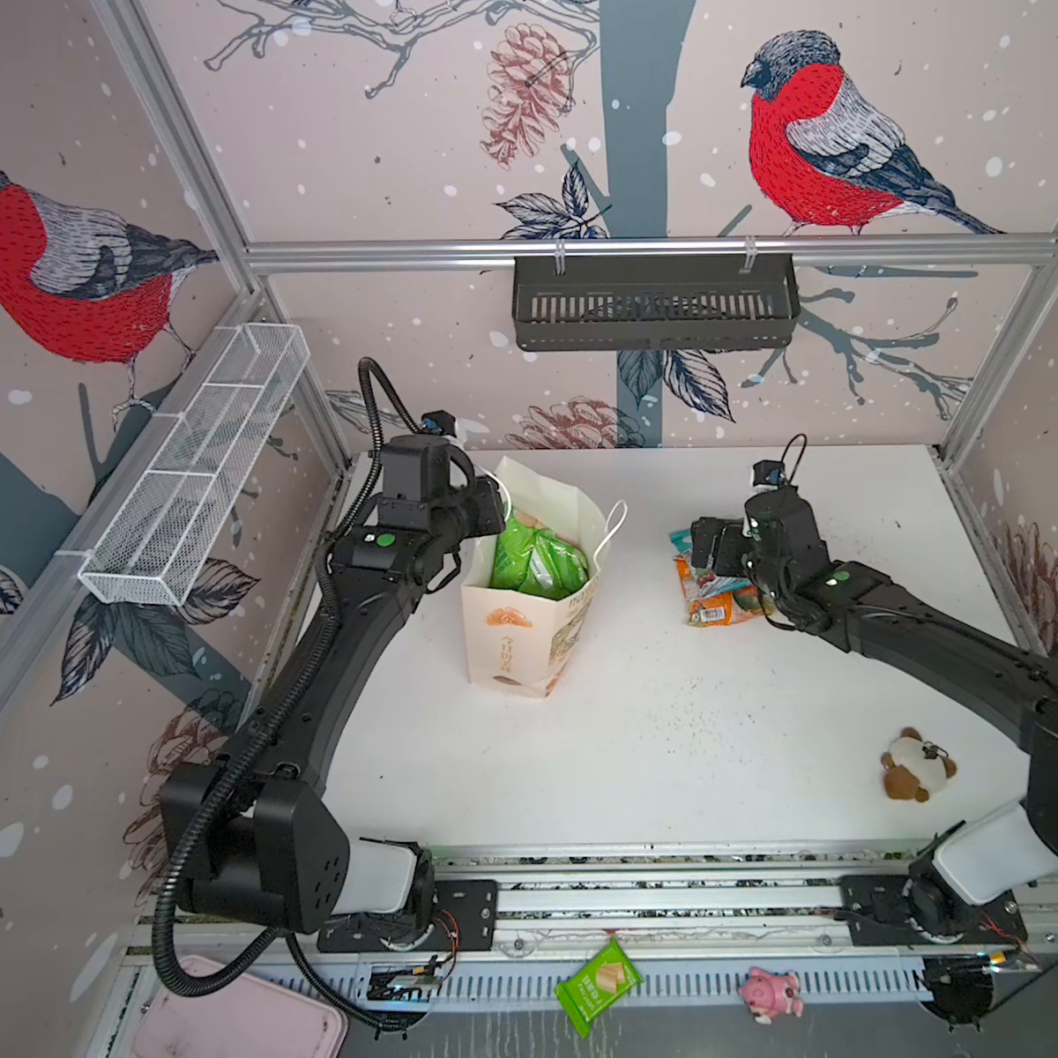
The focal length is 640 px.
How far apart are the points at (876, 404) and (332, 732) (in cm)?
107.1
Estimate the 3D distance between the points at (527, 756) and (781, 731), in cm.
35.1
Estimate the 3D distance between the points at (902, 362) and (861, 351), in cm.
8.1
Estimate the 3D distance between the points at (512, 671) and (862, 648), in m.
0.456
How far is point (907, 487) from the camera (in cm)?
117.8
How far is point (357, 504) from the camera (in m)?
0.603
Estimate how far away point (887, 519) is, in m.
1.127
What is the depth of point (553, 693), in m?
0.920
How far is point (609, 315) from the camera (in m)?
1.066
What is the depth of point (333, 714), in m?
0.532
